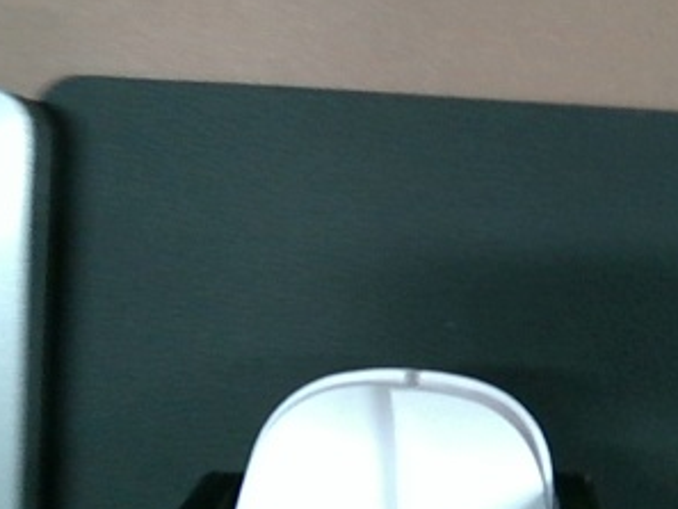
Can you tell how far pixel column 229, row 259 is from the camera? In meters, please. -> Roughly 0.195 m.
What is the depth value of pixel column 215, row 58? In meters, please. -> 0.196 m from the camera.
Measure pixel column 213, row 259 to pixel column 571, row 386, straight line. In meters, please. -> Best guess: 0.081 m.
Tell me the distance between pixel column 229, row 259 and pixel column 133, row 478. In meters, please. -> 0.052 m or so.
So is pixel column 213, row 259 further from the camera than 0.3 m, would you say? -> Nope
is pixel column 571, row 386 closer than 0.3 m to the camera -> Yep
